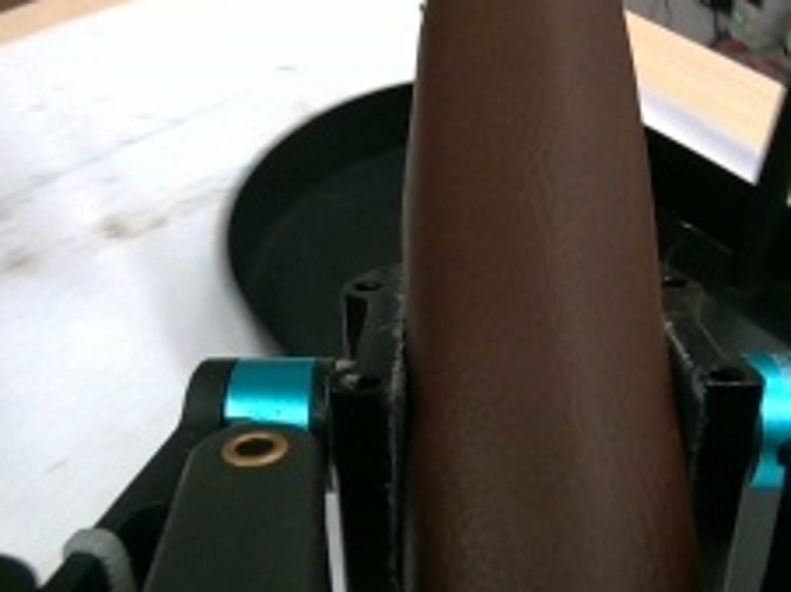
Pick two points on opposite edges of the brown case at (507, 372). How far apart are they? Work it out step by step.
Physical size ≈ 3.2 cm
Edges: (410, 376), (669, 368)
Size in pixels = √((669 - 410)² + (376 - 368)²) = 259 px
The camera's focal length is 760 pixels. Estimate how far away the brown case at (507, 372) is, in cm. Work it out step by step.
Depth = focal length × physical size / size in pixels = 760 × 3.2 / 259 = 9.4 cm
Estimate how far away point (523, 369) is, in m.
0.088
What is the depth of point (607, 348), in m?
0.090
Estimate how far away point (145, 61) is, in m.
0.385
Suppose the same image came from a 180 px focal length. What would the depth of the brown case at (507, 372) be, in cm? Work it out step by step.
Depth = focal length × physical size / size in pixels = 180 × 3.2 / 259 = 2.2 cm
